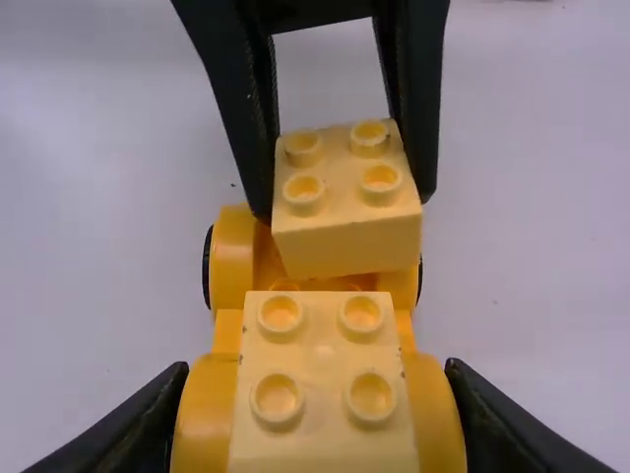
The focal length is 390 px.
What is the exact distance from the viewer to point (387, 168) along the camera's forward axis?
8.8 cm

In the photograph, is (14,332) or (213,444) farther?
(14,332)

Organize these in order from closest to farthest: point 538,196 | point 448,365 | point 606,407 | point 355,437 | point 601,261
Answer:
point 355,437
point 448,365
point 606,407
point 601,261
point 538,196

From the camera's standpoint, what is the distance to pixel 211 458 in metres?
0.07

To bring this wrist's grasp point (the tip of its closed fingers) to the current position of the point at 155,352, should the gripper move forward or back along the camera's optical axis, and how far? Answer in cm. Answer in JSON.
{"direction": "forward", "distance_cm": 1.8}

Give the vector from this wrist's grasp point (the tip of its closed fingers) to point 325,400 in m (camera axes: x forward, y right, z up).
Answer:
(-0.025, 0.001, 0.006)

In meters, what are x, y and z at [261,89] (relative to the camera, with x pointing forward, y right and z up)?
(0.093, -0.013, 0.037)

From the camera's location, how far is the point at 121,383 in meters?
0.11

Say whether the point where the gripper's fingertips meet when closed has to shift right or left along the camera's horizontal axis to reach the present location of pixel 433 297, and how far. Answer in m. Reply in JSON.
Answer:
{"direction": "right", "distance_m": 0.039}

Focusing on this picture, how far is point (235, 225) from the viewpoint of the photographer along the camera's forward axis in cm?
10.4

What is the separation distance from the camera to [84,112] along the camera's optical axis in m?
0.19

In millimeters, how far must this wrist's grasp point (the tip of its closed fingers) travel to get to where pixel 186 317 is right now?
50

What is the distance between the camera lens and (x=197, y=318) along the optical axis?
0.396ft

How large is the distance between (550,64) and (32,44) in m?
0.33

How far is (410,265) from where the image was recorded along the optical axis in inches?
3.70

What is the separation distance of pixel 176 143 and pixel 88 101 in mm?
64

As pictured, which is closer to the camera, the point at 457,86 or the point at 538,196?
the point at 538,196

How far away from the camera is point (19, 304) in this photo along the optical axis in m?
0.12

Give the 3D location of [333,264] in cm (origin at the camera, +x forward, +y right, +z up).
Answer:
(9.3, 0.4, -0.6)

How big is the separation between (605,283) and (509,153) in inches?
2.98

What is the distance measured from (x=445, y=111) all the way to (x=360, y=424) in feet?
0.60

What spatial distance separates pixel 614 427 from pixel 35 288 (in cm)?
17.9

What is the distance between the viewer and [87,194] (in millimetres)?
155

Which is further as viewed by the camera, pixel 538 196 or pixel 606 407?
pixel 538 196

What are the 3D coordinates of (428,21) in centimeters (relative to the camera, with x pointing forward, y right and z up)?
(7.8, 2.3, 4.5)

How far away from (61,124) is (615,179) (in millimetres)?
263

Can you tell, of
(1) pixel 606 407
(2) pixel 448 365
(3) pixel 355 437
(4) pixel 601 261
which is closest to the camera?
(3) pixel 355 437
